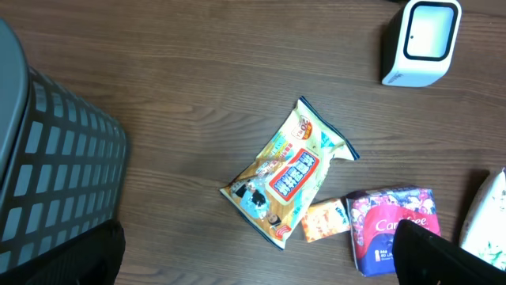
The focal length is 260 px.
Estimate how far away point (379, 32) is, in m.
0.477
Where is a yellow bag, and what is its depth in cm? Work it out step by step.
Pixel: (271, 192)
Edges: (249, 221), (332, 126)
Size in pixels = sqrt((332 - 249)**2 + (221 - 126)**2) = 126 px
Actual size ~ 20.5 cm
Depth = focal length * actual size / size in pixels = 260 * 20.5 / 126 = 42.3 cm
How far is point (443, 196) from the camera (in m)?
0.448
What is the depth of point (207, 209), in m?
0.442
